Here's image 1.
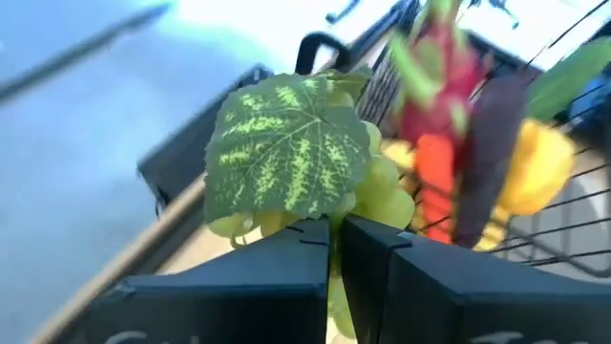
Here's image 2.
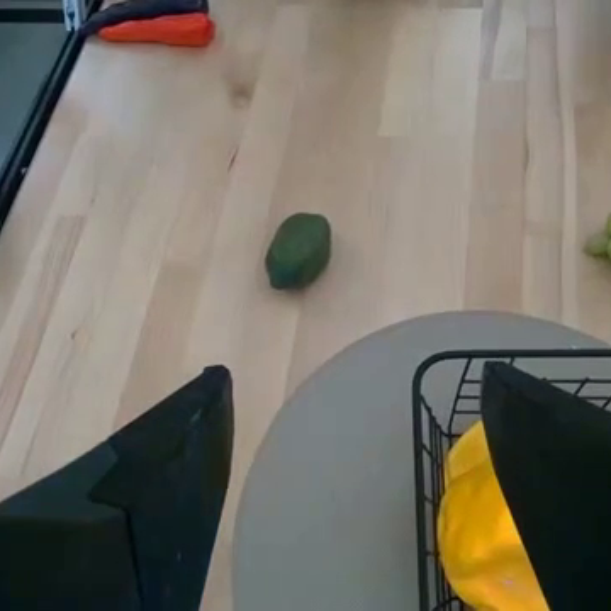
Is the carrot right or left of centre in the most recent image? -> Left.
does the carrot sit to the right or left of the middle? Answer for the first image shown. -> Right.
